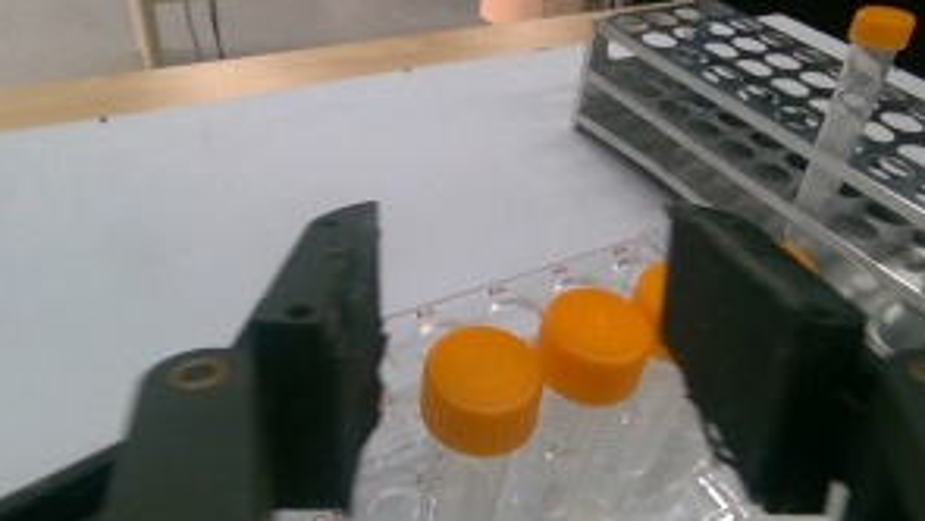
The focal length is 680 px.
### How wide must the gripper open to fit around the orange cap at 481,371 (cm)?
1.9 centimetres

